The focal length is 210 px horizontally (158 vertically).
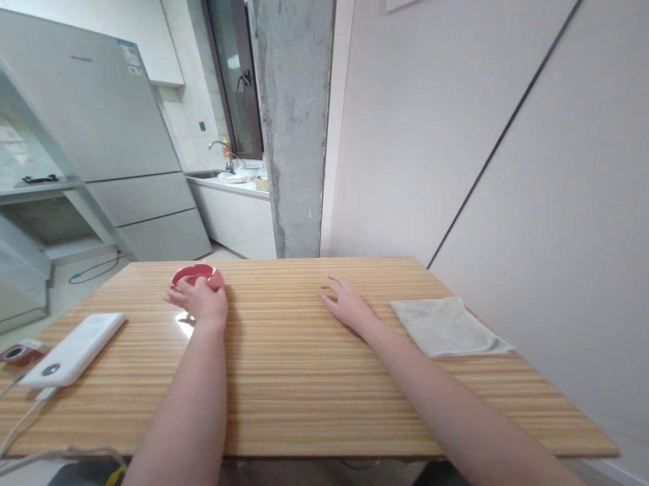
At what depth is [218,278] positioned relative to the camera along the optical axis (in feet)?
1.43

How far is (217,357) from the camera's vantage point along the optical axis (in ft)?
0.97

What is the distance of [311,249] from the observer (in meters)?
0.88

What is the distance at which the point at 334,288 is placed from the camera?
1.461ft

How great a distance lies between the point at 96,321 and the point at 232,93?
2.10 metres

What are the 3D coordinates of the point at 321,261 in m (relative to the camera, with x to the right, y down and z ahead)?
(-0.013, 0.072, 0.611)

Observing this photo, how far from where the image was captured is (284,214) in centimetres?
84.8

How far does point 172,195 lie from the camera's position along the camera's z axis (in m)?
1.20

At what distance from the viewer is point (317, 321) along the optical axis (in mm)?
434

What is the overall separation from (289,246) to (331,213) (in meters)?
0.32

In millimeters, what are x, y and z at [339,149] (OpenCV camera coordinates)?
(41, -363, 627)

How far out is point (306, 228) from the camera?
2.745 feet

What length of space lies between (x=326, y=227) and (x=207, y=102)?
191.0 cm

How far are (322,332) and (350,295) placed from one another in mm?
107

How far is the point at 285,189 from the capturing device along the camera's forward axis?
0.77 meters

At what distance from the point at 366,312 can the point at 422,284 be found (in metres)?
0.25

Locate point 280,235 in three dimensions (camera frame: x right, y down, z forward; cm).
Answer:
(-20.9, -4.4, 95.2)

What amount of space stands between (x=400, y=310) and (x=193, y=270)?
0.46 metres
